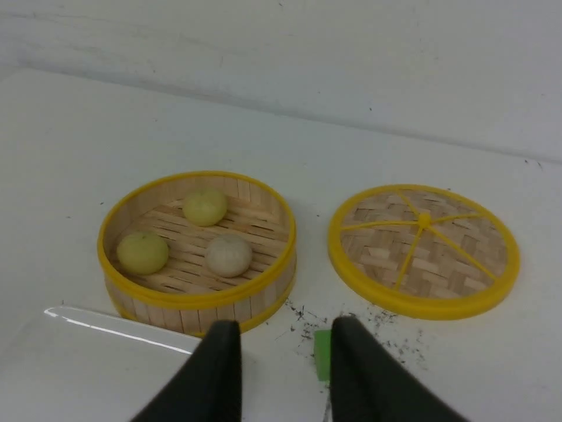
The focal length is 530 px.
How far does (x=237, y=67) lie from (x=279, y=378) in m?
0.596

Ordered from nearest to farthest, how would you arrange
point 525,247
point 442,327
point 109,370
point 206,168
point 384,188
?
point 109,370
point 442,327
point 525,247
point 384,188
point 206,168

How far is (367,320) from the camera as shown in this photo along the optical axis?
574 millimetres

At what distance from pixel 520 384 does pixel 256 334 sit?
0.260 m

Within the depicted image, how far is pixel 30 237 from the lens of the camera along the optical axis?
2.265 feet

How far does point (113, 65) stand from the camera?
1.047 meters

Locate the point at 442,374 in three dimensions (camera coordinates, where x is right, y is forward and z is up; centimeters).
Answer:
(15.6, 52.1, -15.9)

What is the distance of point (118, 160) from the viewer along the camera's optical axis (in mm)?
831

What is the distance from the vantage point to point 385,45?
0.814m

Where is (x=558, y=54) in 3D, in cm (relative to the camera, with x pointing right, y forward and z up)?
(36.9, 72.8, 20.9)

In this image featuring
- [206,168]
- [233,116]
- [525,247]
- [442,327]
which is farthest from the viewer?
[233,116]

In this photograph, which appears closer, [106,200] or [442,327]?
[442,327]

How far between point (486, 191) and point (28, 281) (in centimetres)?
61.2

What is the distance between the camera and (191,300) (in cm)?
51.5

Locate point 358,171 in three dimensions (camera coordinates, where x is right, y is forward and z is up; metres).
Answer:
(0.115, 0.795, 0.059)

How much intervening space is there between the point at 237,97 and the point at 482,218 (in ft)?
1.646

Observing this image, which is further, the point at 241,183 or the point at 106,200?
the point at 106,200

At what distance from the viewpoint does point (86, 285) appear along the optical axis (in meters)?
0.620

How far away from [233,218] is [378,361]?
58.3 cm

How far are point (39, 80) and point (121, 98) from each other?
0.687 feet

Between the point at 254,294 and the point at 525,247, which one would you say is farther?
the point at 525,247

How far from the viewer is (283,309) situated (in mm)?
588

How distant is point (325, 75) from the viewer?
883 mm
